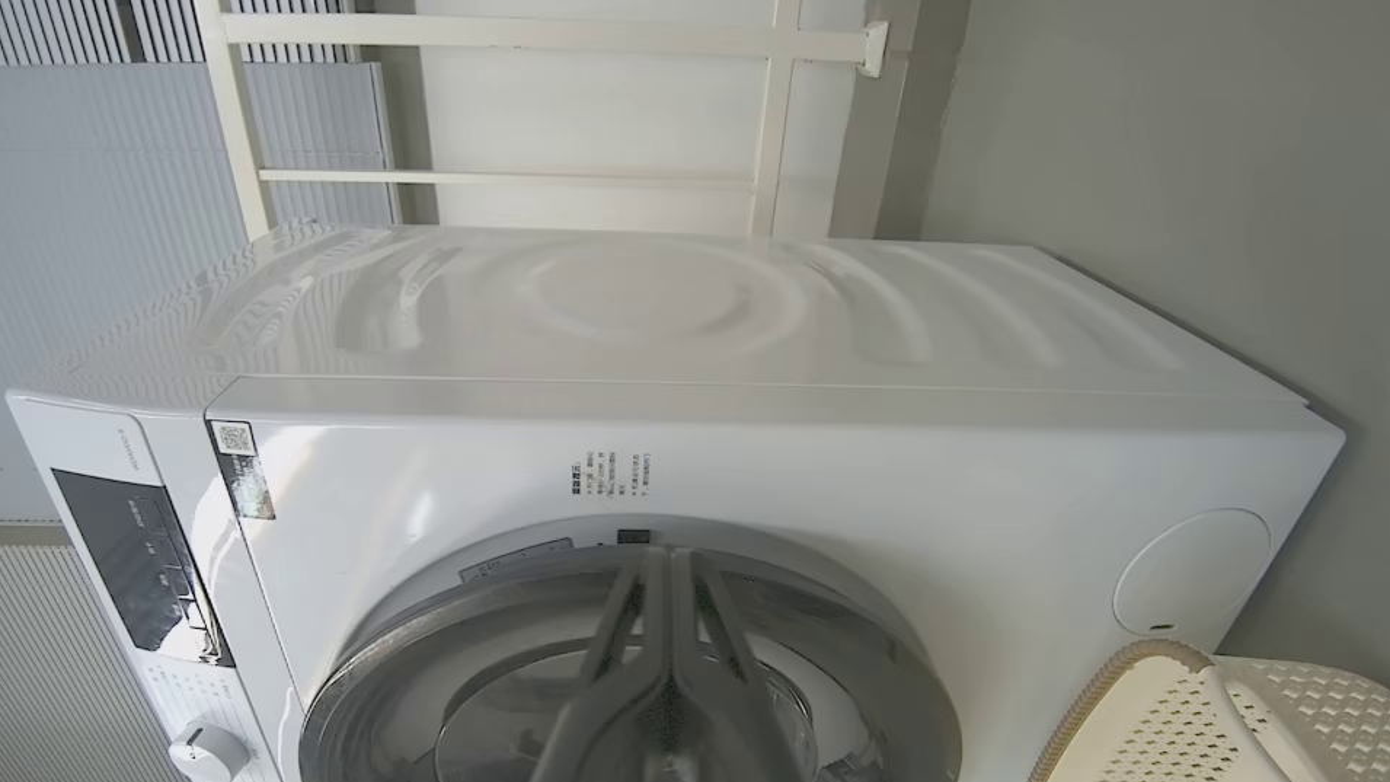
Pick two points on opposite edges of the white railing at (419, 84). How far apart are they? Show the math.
True span ≈ 80.1 cm
Edges: (211, 84), (791, 84)
Apparent span = 791 - 211 = 580 px
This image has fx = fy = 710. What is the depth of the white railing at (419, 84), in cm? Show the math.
Depth = focal length * true span / apparent span = 710 * 80.1 / 580 = 98.1 cm
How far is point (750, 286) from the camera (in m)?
0.576
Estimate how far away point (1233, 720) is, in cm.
34.5
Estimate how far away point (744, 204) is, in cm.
114.0
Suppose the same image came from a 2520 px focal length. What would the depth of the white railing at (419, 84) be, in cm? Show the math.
Depth = focal length * true span / apparent span = 2520 * 80.1 / 580 = 348.0 cm
